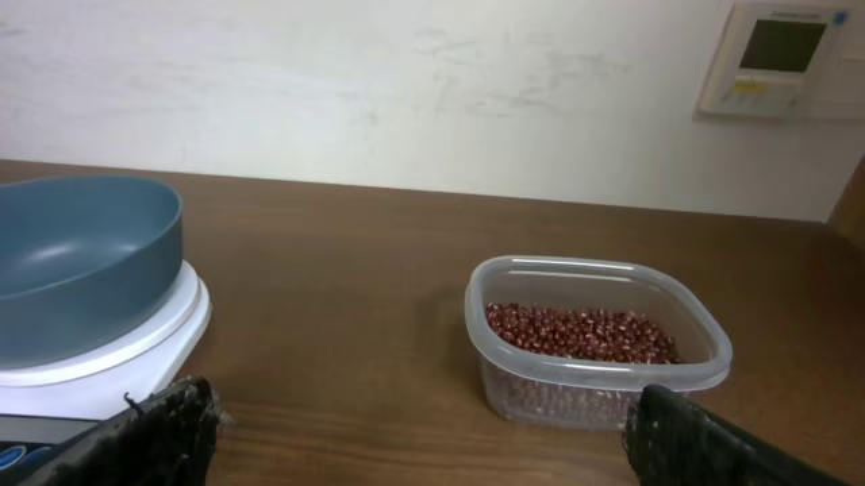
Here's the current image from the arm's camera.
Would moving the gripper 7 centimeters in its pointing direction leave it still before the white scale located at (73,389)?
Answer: yes
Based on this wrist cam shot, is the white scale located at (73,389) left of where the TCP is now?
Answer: yes
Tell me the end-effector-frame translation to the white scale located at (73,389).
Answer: 21.9 centimeters to the left, 12.2 centimeters down and 13.1 centimeters forward
